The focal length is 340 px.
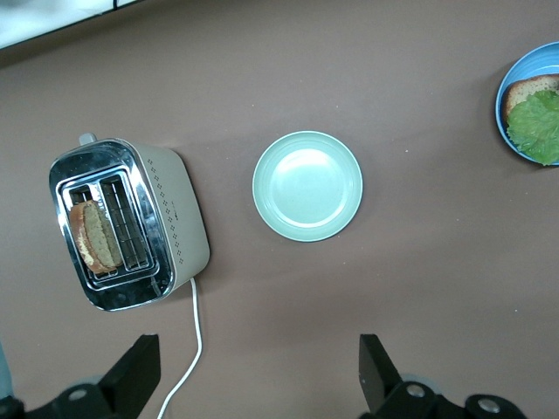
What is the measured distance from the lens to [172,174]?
1.878 ft

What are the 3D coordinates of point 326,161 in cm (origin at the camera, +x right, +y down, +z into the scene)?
(8.0, -9.5, 61.5)

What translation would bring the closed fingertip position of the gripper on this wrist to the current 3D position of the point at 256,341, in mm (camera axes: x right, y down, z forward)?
(-42, 195, 511)

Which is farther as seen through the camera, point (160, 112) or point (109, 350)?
point (109, 350)

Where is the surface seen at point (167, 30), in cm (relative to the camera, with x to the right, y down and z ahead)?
(-21.7, -34.6, 63.3)

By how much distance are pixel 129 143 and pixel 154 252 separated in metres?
0.163

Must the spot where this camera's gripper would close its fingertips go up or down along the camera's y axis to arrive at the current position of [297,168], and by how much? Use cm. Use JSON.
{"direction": "up", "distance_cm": 14.4}

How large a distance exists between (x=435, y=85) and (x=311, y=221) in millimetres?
325

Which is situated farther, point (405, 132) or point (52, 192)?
point (405, 132)

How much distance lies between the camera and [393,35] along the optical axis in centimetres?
59.0

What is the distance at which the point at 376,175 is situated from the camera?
2.024ft

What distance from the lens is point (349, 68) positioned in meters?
0.603

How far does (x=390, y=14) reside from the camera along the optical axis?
23.10 inches

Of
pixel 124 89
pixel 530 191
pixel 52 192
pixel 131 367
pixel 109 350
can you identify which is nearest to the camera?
pixel 131 367

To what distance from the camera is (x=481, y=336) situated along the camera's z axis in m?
0.624

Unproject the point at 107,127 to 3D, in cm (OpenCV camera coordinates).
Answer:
(-34.5, -16.9, 66.5)

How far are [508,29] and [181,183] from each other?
621mm

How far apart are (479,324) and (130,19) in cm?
87.3

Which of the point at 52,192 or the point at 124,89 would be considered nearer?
the point at 52,192

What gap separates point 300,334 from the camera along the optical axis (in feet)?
2.178

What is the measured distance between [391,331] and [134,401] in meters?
0.601

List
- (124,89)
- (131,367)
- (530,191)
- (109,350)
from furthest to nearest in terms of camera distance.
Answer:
(109,350)
(124,89)
(530,191)
(131,367)

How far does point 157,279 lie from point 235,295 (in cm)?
21.2

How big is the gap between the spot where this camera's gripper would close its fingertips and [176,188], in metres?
0.450

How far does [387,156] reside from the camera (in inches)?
24.08

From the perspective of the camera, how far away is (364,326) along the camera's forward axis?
0.647m

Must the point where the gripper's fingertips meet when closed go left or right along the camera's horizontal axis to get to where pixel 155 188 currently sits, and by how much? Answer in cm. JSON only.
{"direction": "left", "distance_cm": 17.7}
